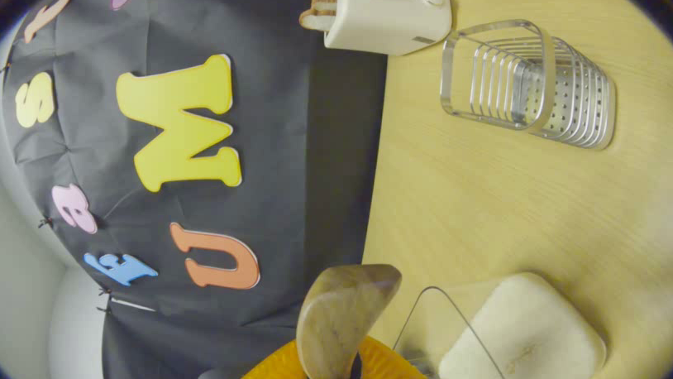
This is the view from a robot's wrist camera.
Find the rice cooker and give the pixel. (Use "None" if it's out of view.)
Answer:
None
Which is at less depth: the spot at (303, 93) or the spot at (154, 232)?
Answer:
spot at (303, 93)
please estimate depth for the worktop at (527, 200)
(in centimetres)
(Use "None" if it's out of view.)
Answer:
24.8
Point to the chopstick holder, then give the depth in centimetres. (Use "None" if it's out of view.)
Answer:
(527, 84), 22.7 cm
